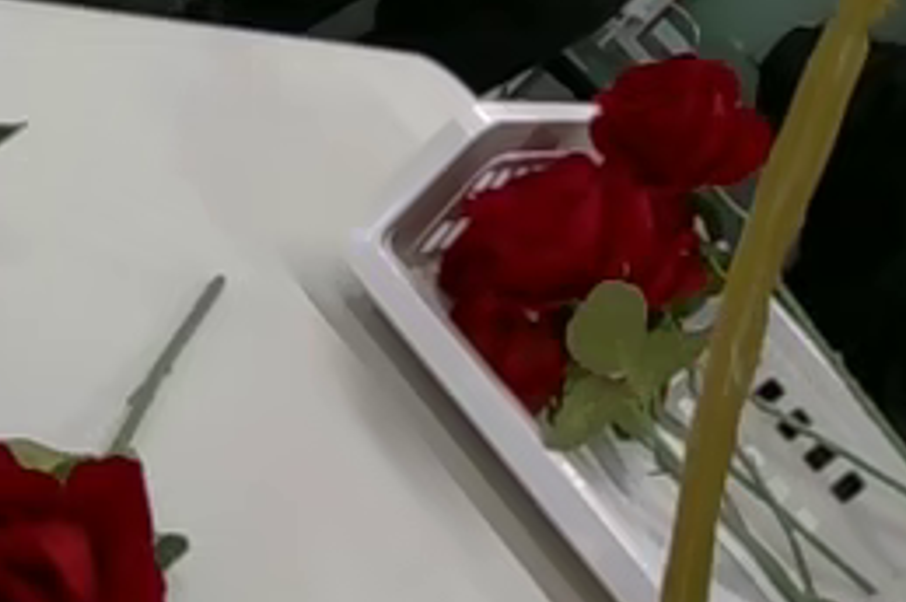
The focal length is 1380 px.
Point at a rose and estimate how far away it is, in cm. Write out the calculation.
Location: (529, 355)
Edge pixels: (480, 296), (561, 387)
Apparent size = sqrt((561 - 480)^2 + (387 - 296)^2) = 122 px
Physical size: about 6.2 cm
Depth = focal length * physical size / apparent size = 1380 * 6.2 / 122 = 70.1 cm
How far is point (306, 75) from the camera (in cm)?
90.6
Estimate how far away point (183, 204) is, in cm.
66.4
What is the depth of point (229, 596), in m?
0.487
